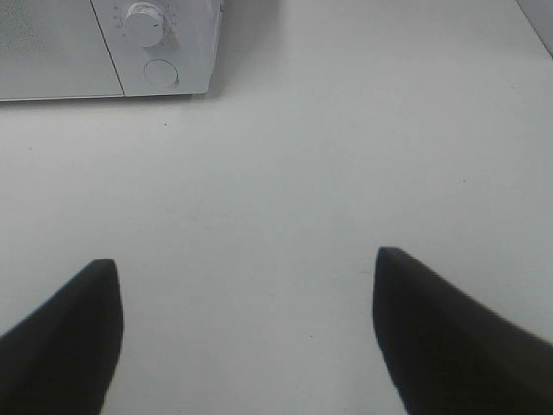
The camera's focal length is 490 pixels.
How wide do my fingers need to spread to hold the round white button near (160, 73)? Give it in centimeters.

approx. 3.4 centimetres

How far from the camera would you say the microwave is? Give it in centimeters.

approx. 46.4 centimetres

